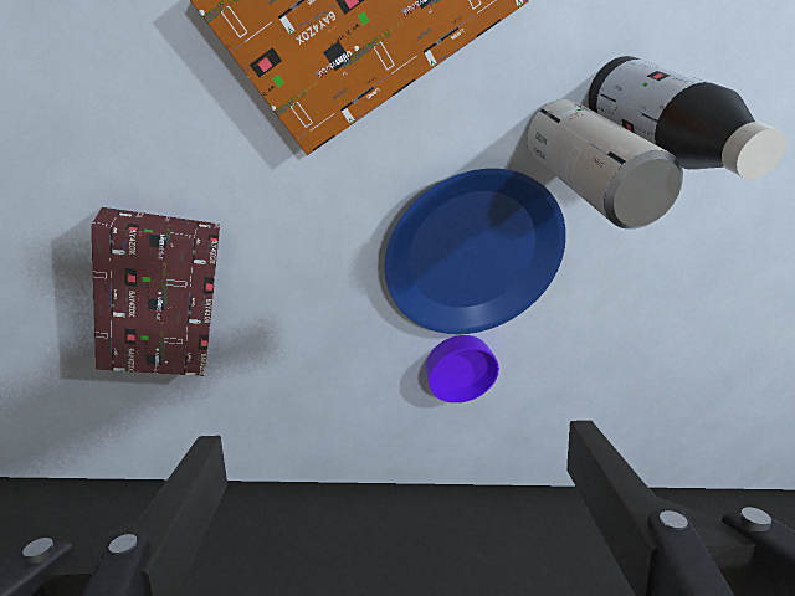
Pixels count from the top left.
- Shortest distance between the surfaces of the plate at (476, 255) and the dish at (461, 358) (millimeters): 11 mm
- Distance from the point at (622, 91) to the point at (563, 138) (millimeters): 58 mm
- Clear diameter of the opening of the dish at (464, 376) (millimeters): 70 mm
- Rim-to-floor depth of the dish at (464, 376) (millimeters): 18 mm
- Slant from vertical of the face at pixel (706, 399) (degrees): 90°
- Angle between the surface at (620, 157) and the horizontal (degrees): 90°
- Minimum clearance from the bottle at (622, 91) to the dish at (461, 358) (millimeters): 229 mm
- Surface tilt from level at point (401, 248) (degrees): 29°
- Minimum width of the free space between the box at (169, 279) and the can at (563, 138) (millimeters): 258 mm
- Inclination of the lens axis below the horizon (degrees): 55°
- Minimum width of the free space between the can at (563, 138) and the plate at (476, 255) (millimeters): 13 mm
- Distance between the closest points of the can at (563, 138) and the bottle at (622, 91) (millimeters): 5 mm
